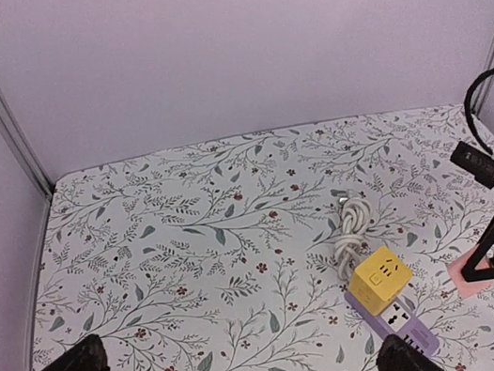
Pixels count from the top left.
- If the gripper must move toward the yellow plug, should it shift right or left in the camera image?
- Right
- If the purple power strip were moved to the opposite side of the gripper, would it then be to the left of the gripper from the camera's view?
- Yes
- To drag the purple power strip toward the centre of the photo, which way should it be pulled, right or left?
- Left
